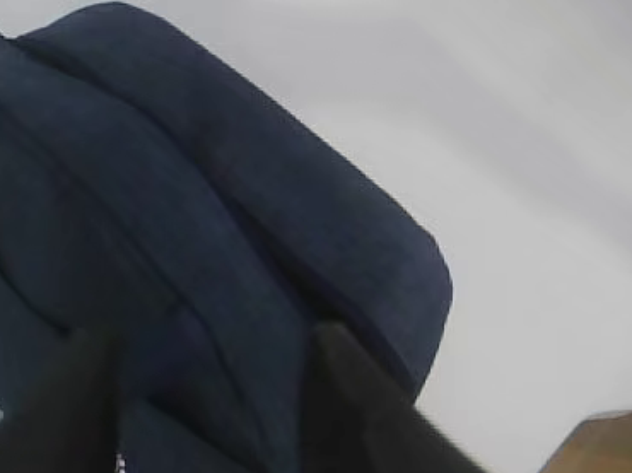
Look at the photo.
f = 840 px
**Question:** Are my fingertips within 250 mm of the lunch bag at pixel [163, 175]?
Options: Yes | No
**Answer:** Yes

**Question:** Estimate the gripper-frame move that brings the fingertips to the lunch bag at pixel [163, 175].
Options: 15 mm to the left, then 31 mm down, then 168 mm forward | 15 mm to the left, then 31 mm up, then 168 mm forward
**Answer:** 15 mm to the left, then 31 mm down, then 168 mm forward

